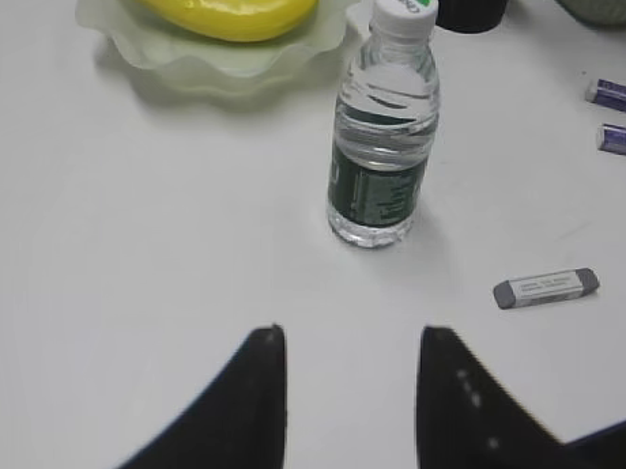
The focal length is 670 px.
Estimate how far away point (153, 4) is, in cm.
53.0
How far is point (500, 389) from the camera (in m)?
0.096
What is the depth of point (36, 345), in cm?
37.2
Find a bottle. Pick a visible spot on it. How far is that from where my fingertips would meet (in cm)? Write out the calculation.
Where the fingertips would meet: pixel (352, 392), depth ≈ 12.0 cm
Bottle: pixel (385, 124), depth ≈ 35.2 cm
Ahead = object depth - fingertip depth = 35.2 - 12.0 = 23.2 cm
Right of the fingertips ≈ 2.3 cm
Down from the fingertips ≈ -7.3 cm
Distance = √(ahead² + right² + down²) = √(23.2² + 2.3² + (-7.3)²) = 24.4 cm
